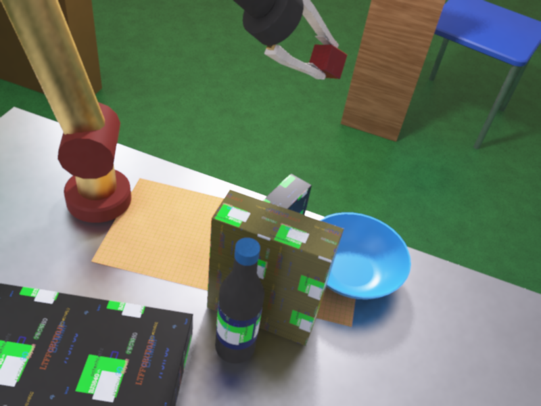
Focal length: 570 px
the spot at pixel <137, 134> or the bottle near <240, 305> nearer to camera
the bottle near <240, 305>
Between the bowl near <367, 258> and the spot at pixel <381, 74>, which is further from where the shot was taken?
the spot at pixel <381, 74>
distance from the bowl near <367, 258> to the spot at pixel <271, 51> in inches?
16.2 in
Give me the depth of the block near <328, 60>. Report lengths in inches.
32.4 in
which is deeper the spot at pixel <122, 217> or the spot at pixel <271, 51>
the spot at pixel <122, 217>
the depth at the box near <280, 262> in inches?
29.5 in
